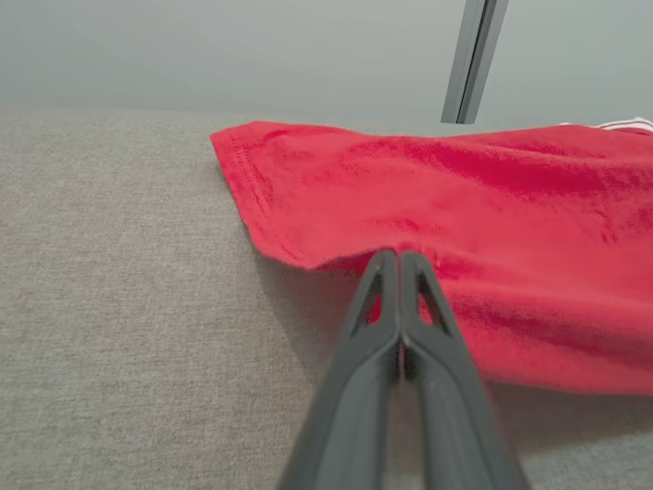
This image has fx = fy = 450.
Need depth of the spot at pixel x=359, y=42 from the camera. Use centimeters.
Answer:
64.9 cm
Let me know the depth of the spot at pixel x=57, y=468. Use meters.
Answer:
0.167 m
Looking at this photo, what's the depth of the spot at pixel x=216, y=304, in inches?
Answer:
8.7 in
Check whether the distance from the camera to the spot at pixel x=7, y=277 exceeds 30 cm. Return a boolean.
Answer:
false
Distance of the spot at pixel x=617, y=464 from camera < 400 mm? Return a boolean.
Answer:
true
